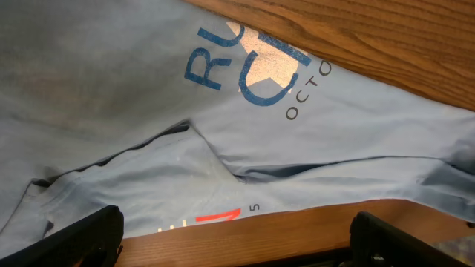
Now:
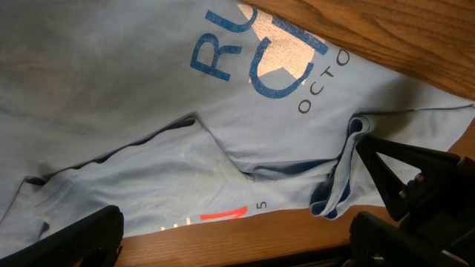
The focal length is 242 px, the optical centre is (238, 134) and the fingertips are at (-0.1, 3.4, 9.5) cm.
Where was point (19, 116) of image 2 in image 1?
[29, 122]
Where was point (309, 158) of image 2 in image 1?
[299, 162]
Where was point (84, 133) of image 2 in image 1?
[87, 138]
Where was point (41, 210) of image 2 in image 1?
[46, 209]
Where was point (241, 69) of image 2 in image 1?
[231, 79]
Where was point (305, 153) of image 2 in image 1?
[294, 158]
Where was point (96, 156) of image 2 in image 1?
[97, 159]
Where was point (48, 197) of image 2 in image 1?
[53, 198]
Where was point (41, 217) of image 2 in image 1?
[46, 216]
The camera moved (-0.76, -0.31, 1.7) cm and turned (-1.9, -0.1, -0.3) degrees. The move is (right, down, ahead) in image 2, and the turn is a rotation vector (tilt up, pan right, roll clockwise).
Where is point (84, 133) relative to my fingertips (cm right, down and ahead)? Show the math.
In image 1: (87, 138)
Lens distortion: small
Corrected for the turn = (87, 138) rotated by (1.9, 0.1, 0.3) degrees = (88, 129)
Parallax in x = 88 - 84 = 4 px, too small to triangulate
Depth by eye ≈ 18.1 cm
Right of the camera ≈ -11.7 cm
Down from the camera ≈ 0.0 cm
Offset = (right, down, depth) - fingertips = (-11.7, 0.0, 18.1) - (-0.1, 3.4, 9.5) = (-11.6, -3.4, 8.6) cm
Would closing now pinch that exact spot? no
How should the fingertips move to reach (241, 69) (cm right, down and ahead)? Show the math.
In image 1: (231, 79)
Lens distortion: small
Corrected for the turn = (231, 79) rotated by (1.9, 0.1, 0.3) degrees = (232, 70)
Parallax in x = 232 - 241 = -9 px, too small to triangulate
Depth by eye ≈ 18.9 cm
Right of the camera = (x - centre x) · depth / focal length = (241 - 238) · 18.9 / 242 = 0.2 cm
Down from the camera = (y - centre y) · depth / focal length = (69 - 134) · 18.9 / 242 = -5.1 cm
Offset = (right, down, depth) - fingertips = (0.2, -5.1, 18.9) - (-0.1, 3.4, 9.5) = (0.3, -8.5, 9.4) cm
Would closing now pinch that exact spot? no
